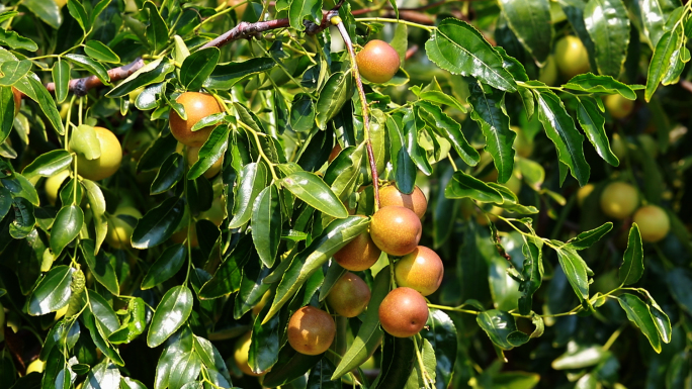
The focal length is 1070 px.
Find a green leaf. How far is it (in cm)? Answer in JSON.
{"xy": [366, 328], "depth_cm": 59.9}
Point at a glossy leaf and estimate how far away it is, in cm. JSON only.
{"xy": [316, 258], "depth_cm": 57.0}
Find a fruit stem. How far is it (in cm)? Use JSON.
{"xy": [364, 107], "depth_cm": 59.1}
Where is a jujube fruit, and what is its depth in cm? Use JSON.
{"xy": [193, 116], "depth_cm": 63.1}
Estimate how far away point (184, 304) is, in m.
0.671
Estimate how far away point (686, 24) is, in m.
0.722
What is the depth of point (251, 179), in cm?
60.3
